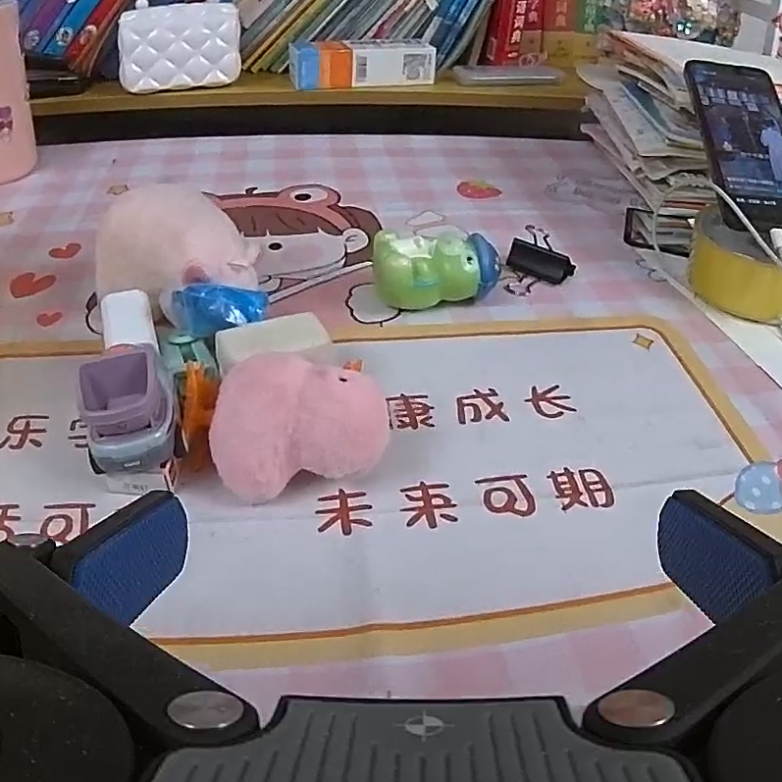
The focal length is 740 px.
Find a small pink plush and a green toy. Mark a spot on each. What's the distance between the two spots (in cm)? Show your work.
Small pink plush: pixel (289, 416), depth ≈ 29.8 cm
Green toy: pixel (415, 270), depth ≈ 42.9 cm
Difference in the image plane ≈ 8.6 cm
Depth difference = 42.9 − 29.8 = 13.1 cm
Distance = √(difference in the image plane² + depth difference²) = √(8.6² + 13.1²) = 15.7 cm
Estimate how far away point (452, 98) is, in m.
0.737
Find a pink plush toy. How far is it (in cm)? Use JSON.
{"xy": [164, 239], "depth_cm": 38.0}
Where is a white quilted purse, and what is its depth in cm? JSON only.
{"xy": [181, 44], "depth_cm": 66.8}
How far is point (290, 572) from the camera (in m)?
0.281
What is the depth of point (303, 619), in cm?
26.3
